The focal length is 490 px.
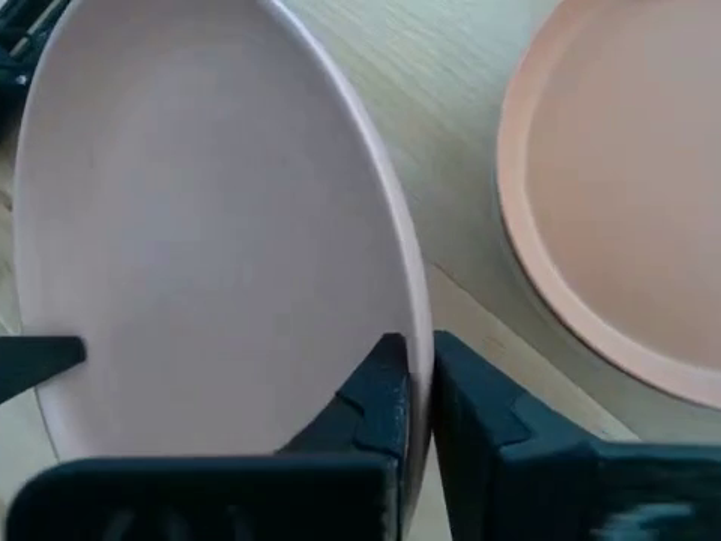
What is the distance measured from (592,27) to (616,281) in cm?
10.5

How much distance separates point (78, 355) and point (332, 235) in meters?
0.144

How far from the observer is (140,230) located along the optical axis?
19.0 centimetres

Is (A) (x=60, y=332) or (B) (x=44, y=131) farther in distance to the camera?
(A) (x=60, y=332)

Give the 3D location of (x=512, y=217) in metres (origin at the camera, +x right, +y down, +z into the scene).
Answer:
(0.060, -0.021, 0.190)

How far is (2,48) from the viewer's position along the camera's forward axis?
0.480 metres

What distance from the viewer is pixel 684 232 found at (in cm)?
18.5

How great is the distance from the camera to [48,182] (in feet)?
0.619

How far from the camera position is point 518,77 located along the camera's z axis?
0.192 meters

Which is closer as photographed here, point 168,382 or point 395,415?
point 395,415

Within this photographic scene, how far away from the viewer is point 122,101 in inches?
6.66

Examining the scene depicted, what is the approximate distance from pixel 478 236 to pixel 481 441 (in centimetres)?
16.5

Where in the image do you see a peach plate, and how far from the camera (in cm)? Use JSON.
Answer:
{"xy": [678, 196], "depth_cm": 18.8}

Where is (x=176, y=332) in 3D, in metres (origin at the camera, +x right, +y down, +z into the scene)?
(-0.071, 0.024, 0.189)

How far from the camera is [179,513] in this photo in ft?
0.119

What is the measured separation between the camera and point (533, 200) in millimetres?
196

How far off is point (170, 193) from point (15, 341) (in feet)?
0.298

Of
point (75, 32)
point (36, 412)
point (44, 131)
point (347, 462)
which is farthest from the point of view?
point (36, 412)
